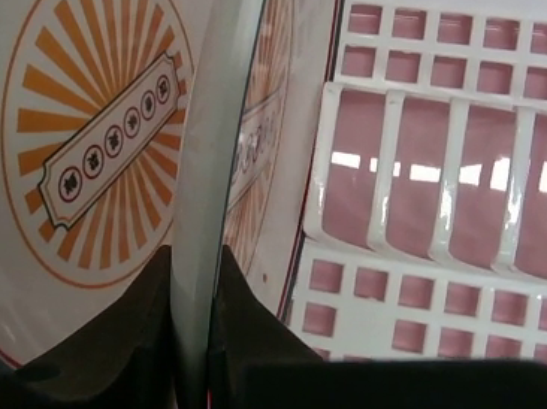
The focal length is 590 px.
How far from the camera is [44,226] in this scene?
6.50 inches

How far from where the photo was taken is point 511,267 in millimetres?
265

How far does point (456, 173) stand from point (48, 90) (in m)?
0.18

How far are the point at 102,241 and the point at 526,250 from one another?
0.18 meters

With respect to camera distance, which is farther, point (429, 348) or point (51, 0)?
point (429, 348)

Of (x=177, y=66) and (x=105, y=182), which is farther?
(x=177, y=66)

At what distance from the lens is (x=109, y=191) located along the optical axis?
0.20 meters

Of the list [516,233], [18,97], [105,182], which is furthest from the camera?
[516,233]

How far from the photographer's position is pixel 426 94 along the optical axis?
10.57 inches

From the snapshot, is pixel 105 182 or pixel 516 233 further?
pixel 516 233

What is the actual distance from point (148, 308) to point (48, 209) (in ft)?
0.27

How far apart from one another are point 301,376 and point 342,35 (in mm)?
248

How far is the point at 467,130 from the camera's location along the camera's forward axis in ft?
0.88

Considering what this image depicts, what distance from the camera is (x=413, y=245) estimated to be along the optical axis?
0.878 feet

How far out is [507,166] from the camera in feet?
0.87

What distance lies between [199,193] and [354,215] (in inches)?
6.88

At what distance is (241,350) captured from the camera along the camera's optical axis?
8.1 cm

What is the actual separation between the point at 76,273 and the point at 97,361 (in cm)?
11.0

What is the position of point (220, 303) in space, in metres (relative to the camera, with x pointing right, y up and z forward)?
(-0.009, -0.017, 0.101)

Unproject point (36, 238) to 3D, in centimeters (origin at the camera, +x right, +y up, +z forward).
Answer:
(-6.7, -1.0, 16.2)

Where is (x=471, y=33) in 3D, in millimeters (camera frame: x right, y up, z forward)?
(87, 76, 267)

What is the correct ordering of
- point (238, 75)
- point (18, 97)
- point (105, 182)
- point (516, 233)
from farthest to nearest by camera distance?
point (516, 233) → point (105, 182) → point (18, 97) → point (238, 75)

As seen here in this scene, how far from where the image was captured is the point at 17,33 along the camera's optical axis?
0.475 feet
